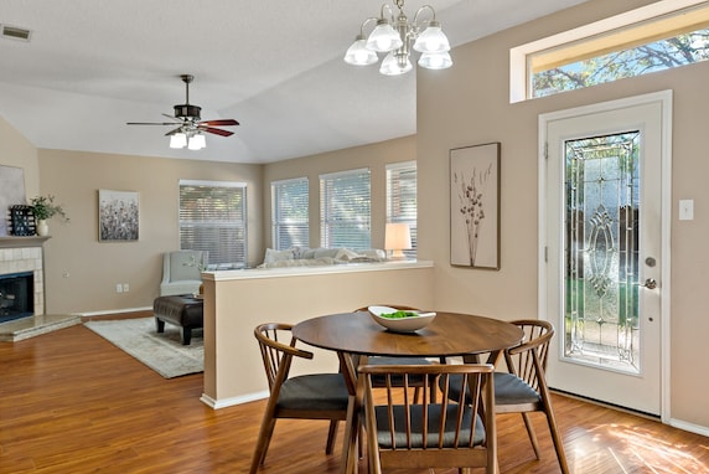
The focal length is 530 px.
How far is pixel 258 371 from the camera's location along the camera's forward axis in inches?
149

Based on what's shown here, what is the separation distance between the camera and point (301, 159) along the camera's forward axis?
8.51 metres

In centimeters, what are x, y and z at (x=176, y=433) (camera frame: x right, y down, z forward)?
(-107, 118, 320)

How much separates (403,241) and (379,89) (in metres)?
1.70

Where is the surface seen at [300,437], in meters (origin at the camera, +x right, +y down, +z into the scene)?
(-0.32, 1.17, 3.11)

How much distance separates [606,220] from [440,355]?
2005 millimetres

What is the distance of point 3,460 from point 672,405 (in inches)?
149

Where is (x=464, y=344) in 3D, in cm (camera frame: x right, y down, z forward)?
(46, 45, 222)

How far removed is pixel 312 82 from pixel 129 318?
4.13 metres

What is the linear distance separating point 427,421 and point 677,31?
9.39 ft

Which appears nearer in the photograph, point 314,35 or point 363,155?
point 314,35

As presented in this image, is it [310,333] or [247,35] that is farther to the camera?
[247,35]

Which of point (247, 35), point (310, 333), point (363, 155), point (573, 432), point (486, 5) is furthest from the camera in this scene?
point (363, 155)

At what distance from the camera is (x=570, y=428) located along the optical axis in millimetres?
3159

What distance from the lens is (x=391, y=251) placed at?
666 centimetres

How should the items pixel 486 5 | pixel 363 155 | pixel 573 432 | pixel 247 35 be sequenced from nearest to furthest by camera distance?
pixel 573 432 → pixel 486 5 → pixel 247 35 → pixel 363 155

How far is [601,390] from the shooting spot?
11.6 feet

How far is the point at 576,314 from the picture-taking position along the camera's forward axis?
12.0 ft

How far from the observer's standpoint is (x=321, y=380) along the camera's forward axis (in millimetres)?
2607

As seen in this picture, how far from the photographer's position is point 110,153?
304 inches

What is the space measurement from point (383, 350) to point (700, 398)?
2.18 m

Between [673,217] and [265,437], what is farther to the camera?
[673,217]

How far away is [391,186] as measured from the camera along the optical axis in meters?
6.89
